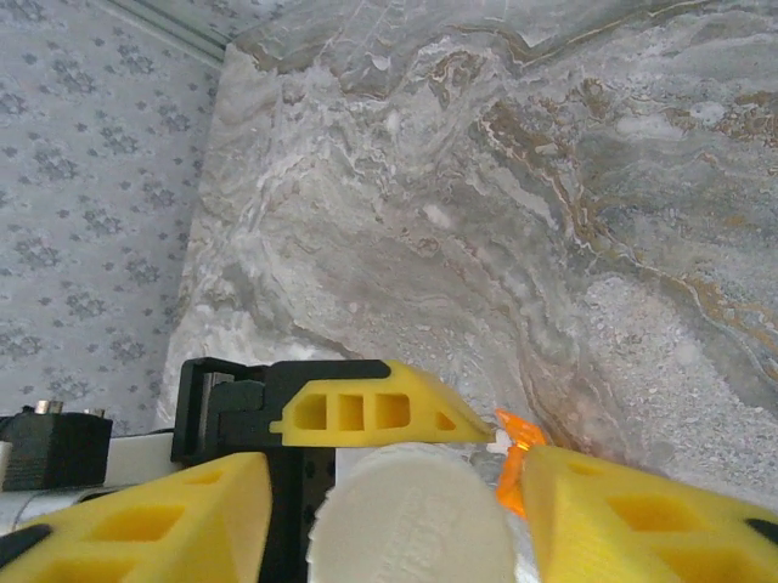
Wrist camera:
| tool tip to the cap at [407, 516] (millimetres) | 9 |
